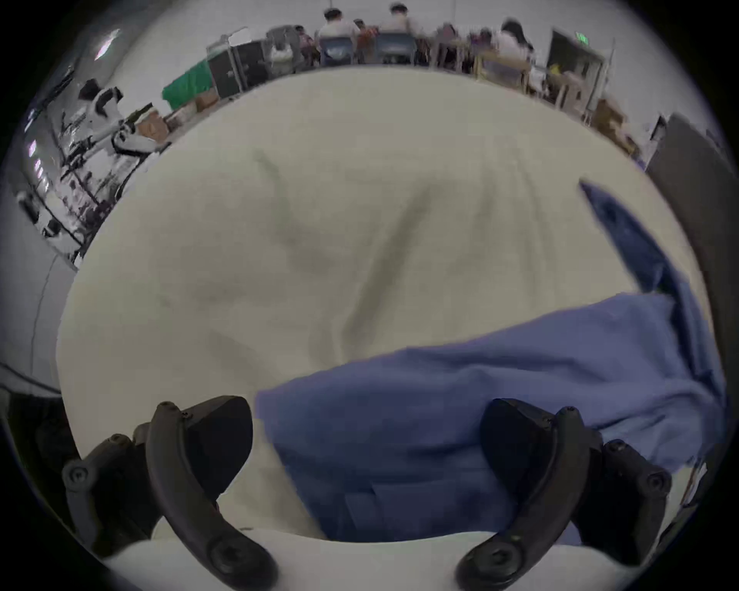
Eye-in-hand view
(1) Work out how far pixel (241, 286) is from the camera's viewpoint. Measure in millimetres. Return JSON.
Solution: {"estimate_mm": 130}
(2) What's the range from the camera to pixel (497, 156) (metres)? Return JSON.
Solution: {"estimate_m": 0.174}
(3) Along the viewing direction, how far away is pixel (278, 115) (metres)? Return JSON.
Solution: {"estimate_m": 0.266}
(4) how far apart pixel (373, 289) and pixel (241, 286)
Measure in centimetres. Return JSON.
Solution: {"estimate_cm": 8.8}
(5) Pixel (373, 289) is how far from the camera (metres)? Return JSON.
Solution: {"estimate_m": 0.121}
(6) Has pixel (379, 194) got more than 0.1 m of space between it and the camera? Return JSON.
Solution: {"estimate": true}
